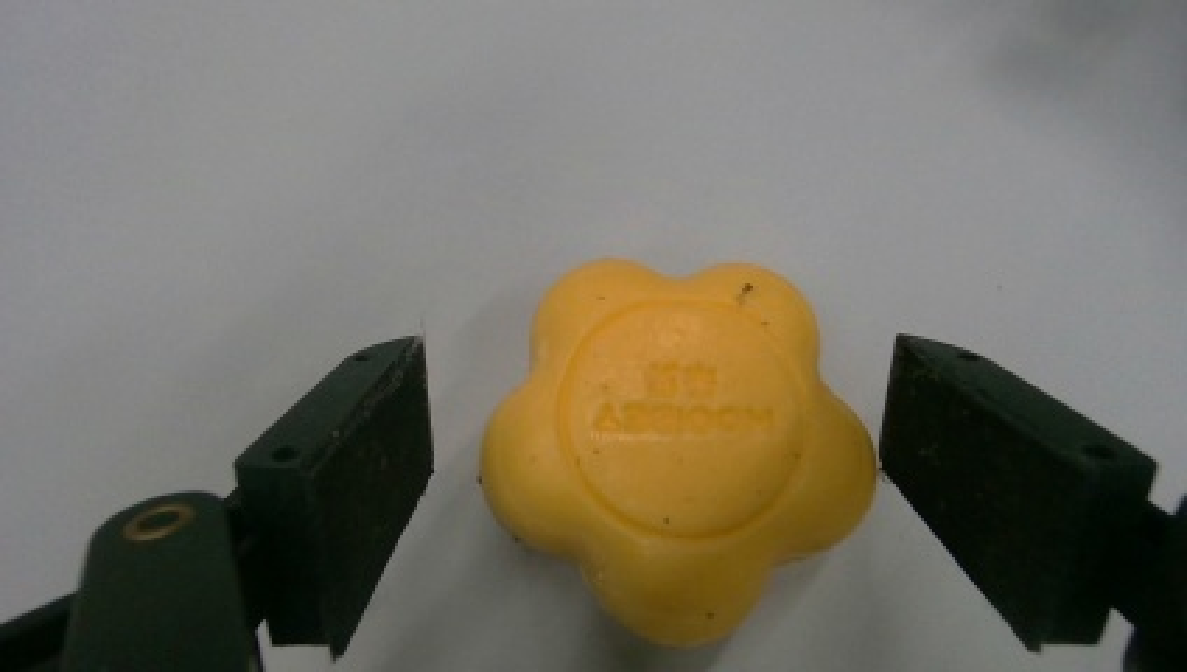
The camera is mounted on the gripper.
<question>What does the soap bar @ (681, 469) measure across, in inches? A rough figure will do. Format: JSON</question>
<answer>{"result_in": 2}</answer>
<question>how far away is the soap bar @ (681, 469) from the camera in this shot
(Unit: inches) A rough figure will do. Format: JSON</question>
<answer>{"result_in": 4}</answer>
